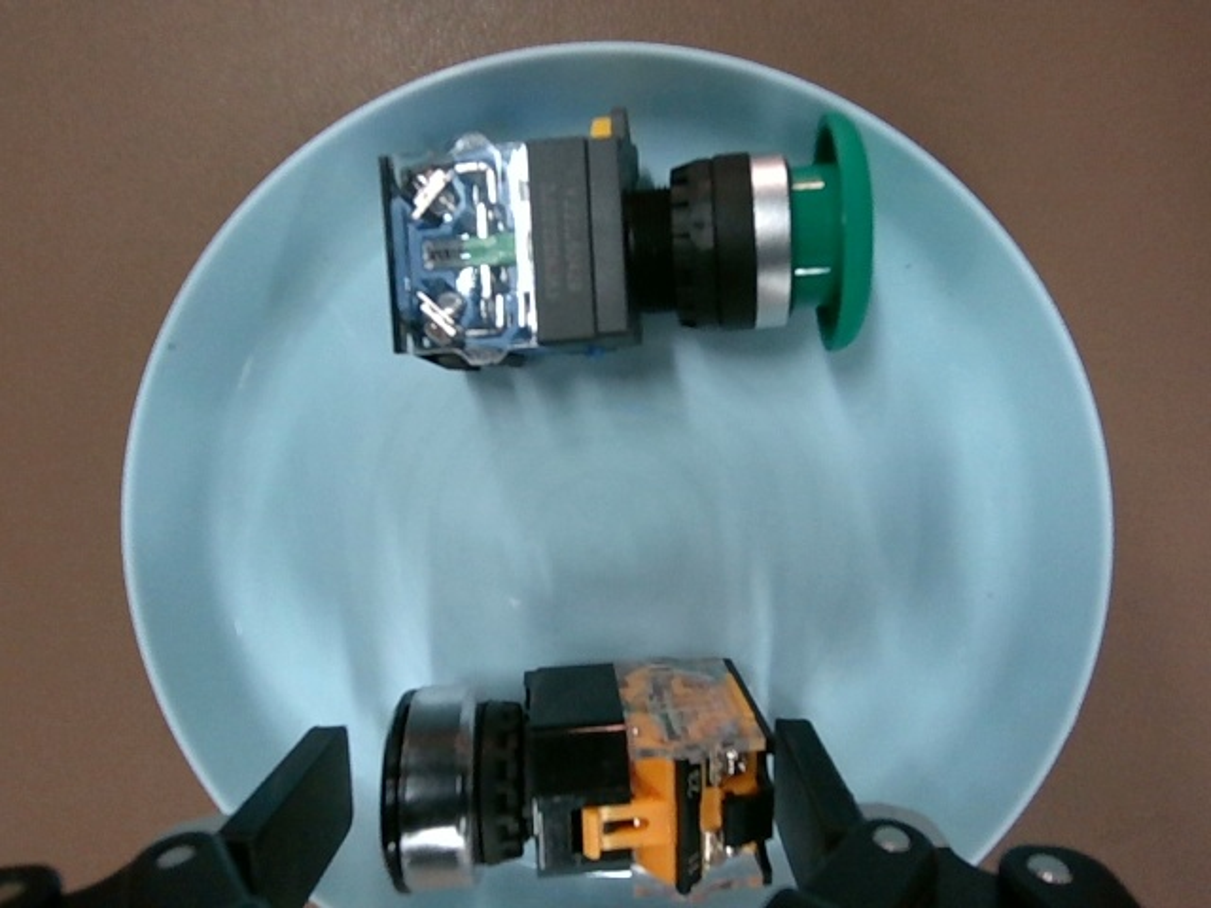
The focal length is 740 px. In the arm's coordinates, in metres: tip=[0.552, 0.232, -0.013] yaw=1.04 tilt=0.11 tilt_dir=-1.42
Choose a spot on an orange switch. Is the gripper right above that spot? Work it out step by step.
Orange switch: at (625, 776)
Spot straight below the gripper: (565, 739)
Gap right in the picture ~ 0.016 m
Gap up in the picture ~ 0.014 m (measured in the arm's xy plane; from this camera angle, the point appears below the landing spot)
Picture right, in the arm's axes = (cos(yaw), sin(yaw)) = (cos(1.04), sin(1.04)) = (0.506, 0.862)
Picture up, in the arm's axes = (-sin(yaw), cos(yaw)) = (-0.862, 0.506)
Move = gap right * picture right + gap up * picture up = 0.016 * (0.506, 0.862) + 0.014 * (-0.862, 0.506) = (-0.004, 0.021) m
New position = tip + move = (0.552, 0.232) + (-0.004, 0.021) = (0.548, 0.253) m
Distance to move = sqrt((-0.004)**2 + 0.021**2) = 0.021 m
Lined up (within 0.02 m)? 0.021 >= 0.02, so no
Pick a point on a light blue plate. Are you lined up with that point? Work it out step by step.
Light blue plate: at (284, 530)
Spot straight below the gripper: (565, 739)
Gap right in the picture ~ -0.059 m
Gap up in the picture ~ 0.049 m
Picture right, in the arm's axes = (cos(yaw), sin(yaw)) = (cos(1.04), sin(1.04)) = (0.506, 0.862)
Picture up, in the arm's axes = (-sin(yaw), cos(yaw)) = (-0.862, 0.506)
Move = gap right * picture right + gap up * picture up = -0.059 * (0.506, 0.862) + 0.049 * (-0.862, 0.506) = (-0.072, -0.026) m
New position = tip + move = (0.552, 0.232) + (-0.072, -0.026) = (0.480, 0.206) m
Distance to move = sqrt((-0.072)**2 + (-0.026)**2) = 0.077 m
Lined up (within 0.02 m)? 0.077 >= 0.02, so no
